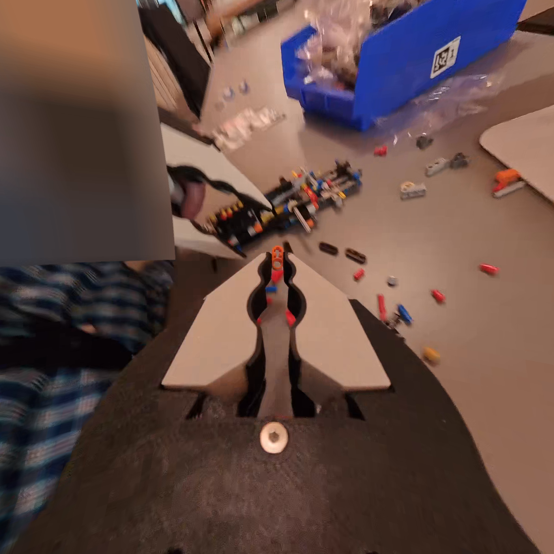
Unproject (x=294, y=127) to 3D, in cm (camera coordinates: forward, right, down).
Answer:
(43.2, 3.2, -27.8)

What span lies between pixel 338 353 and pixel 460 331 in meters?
0.142

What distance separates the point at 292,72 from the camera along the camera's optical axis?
0.419 meters

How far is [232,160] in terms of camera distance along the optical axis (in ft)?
1.454

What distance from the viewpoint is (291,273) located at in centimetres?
11.5

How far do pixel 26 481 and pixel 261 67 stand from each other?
40.67 inches

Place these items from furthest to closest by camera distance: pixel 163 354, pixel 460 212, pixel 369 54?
1. pixel 369 54
2. pixel 460 212
3. pixel 163 354

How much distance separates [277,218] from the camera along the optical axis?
27.5cm

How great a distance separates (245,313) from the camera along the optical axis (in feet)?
0.287

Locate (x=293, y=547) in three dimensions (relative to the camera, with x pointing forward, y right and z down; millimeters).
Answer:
(37, 3, 43)

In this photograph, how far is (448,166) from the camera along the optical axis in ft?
0.821

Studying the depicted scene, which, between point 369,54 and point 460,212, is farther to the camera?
point 369,54

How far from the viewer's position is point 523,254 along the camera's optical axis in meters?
0.176

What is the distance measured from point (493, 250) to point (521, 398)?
0.109 m

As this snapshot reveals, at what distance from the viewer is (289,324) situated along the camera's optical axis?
20.6 cm

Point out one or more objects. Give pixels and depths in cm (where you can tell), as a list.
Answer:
- small orange connector (277,256)
- blue bin (389,75): 29.7 cm
- desk (449,359): 15.5 cm
- half-built lego model (299,200): 26.3 cm

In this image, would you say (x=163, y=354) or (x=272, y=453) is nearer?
(x=272, y=453)

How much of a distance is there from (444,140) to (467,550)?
13.99 inches
